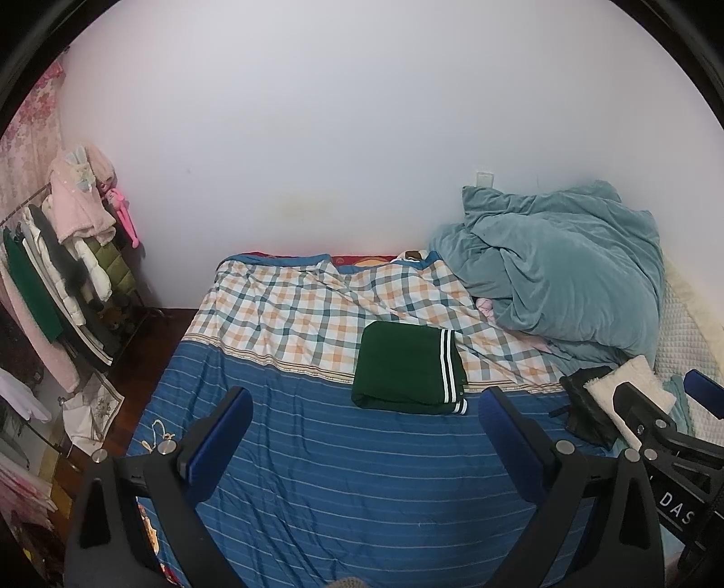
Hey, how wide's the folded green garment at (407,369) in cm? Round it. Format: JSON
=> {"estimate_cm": 30}
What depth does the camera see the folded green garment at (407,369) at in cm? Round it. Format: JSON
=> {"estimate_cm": 72}
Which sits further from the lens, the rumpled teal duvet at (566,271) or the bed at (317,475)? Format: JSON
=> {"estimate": "rumpled teal duvet"}
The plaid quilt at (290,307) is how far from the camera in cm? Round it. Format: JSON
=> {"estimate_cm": 98}
